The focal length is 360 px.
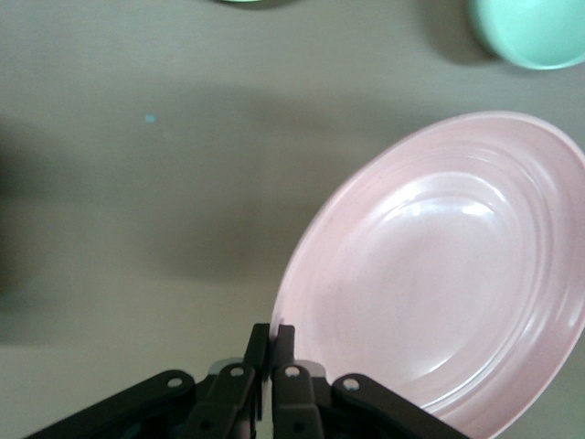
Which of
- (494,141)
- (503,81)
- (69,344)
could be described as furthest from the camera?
(69,344)

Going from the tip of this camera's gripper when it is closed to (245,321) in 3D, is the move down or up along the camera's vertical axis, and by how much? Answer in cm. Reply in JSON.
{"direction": "down", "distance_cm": 5.7}

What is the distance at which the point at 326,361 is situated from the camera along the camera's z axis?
161 mm

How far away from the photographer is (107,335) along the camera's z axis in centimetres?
42.4

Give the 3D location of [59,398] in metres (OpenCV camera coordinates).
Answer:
(-0.307, 0.228, 0.458)

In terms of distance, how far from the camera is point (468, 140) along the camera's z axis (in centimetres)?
13.5

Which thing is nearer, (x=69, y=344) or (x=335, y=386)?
(x=335, y=386)

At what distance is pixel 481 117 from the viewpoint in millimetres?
128

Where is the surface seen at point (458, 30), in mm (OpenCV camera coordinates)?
(149, -177, 322)

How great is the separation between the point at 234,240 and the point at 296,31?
214 mm

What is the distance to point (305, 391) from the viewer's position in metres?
0.11

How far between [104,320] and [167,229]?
0.15 metres

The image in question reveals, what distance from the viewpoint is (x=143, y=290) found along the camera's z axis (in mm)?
403

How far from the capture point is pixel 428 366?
0.18m

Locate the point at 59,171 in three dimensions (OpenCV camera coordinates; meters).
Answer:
(-0.230, -0.051, 0.343)

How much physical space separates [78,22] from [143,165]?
0.13 m

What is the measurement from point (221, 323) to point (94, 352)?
0.533ft

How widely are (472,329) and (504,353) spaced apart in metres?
0.03

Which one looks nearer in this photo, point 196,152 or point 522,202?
point 522,202

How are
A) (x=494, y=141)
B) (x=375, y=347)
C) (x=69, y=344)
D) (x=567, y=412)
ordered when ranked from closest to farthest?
(x=494, y=141) < (x=375, y=347) < (x=69, y=344) < (x=567, y=412)

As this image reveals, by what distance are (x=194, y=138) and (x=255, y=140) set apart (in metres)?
0.06

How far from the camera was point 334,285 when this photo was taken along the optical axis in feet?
0.49

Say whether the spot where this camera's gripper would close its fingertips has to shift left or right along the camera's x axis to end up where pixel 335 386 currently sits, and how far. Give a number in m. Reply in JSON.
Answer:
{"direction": "right", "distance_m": 0.023}

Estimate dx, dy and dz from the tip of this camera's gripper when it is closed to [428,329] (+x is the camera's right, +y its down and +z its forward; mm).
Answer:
(74, -11, 5)

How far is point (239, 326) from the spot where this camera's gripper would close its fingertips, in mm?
283

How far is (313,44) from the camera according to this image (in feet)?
1.04

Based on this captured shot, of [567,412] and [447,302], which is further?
[567,412]
